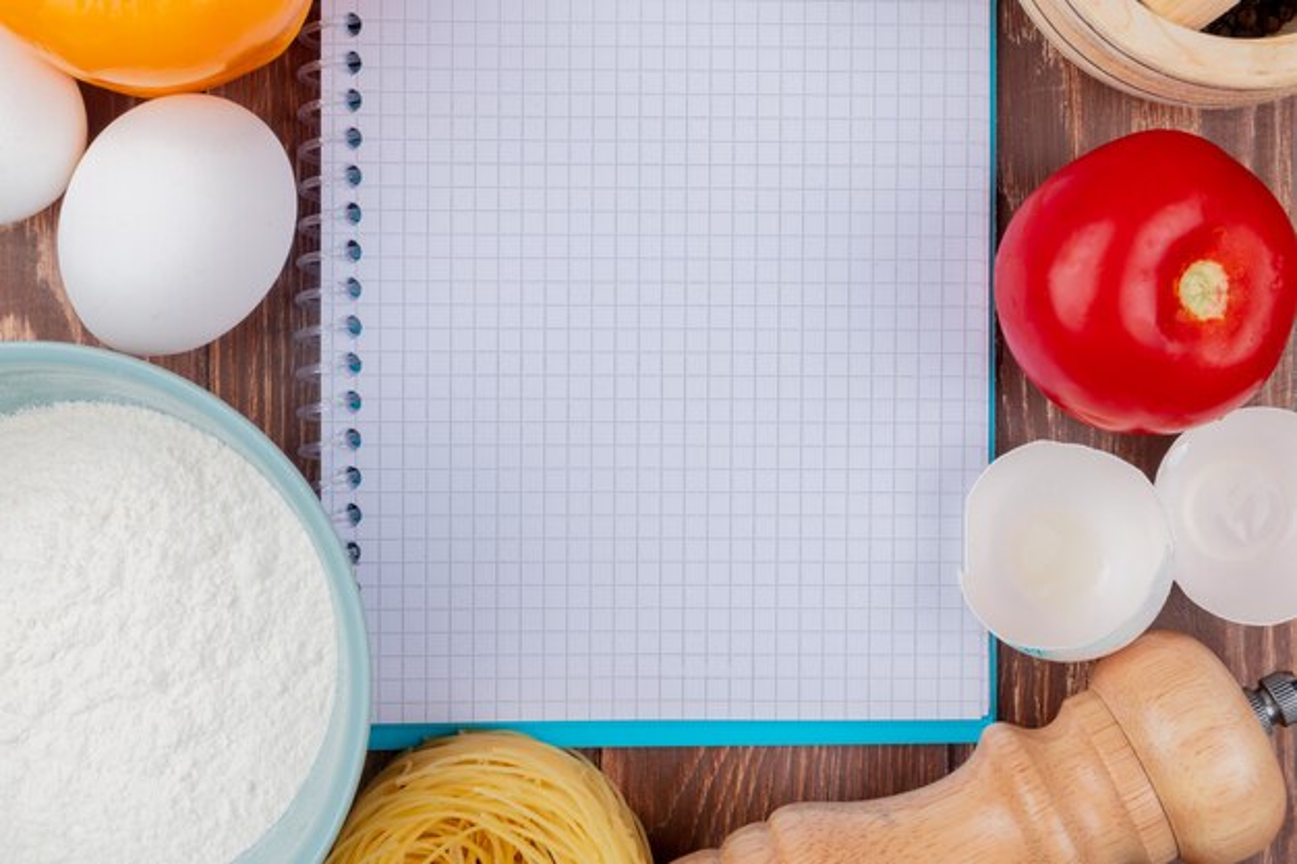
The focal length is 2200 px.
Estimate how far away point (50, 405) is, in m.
0.449
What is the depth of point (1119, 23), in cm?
44.2
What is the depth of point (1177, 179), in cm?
43.3
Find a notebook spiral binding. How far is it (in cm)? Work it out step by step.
Position in the image: (315, 257)
Edge pixels: (328, 21), (353, 560)
Apparent span = √((353 − 328)² + (560 − 21)²) = 540 px
True span ≈ 11.8 cm
Distance = focal length × true span / apparent span = 2200 × 11.8 / 540 = 48.1 cm
